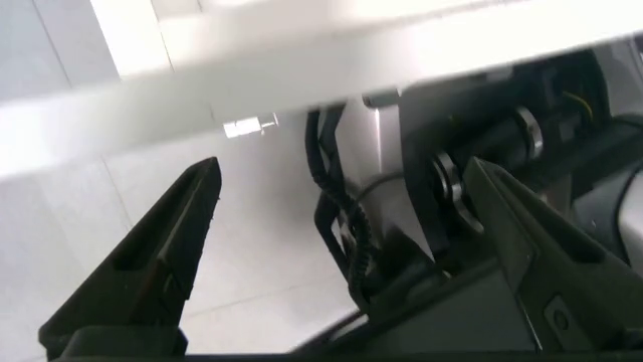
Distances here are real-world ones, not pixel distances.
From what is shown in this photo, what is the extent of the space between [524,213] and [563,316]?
0.028 metres

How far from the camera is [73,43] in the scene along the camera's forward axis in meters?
0.535

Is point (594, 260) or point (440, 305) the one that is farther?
point (440, 305)

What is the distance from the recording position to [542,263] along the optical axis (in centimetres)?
8.1

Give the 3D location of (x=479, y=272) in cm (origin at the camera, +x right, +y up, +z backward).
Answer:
(11.7, -6.3, -23.9)

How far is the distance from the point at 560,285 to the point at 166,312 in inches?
3.76

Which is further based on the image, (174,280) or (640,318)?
(174,280)

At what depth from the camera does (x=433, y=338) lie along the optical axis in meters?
0.240

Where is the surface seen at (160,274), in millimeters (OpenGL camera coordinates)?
(-39, -21, -79)

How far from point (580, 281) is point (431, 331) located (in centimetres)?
19.1

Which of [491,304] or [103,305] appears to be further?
[491,304]

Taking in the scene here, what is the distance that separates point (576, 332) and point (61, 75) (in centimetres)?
72.0

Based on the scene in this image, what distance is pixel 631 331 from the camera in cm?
6.2

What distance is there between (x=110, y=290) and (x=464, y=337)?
0.795ft

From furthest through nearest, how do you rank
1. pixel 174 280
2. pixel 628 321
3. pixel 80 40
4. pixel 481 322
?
pixel 80 40, pixel 481 322, pixel 174 280, pixel 628 321

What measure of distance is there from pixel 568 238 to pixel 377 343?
18.6cm

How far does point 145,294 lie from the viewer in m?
0.072

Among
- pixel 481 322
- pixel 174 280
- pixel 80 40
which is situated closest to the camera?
pixel 174 280

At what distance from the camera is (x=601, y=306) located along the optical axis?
0.216 ft

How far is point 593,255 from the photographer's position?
0.079 meters

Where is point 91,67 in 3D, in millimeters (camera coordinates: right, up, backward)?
(-387, 201, -552)

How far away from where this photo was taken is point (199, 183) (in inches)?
4.28

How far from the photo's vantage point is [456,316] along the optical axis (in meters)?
0.239
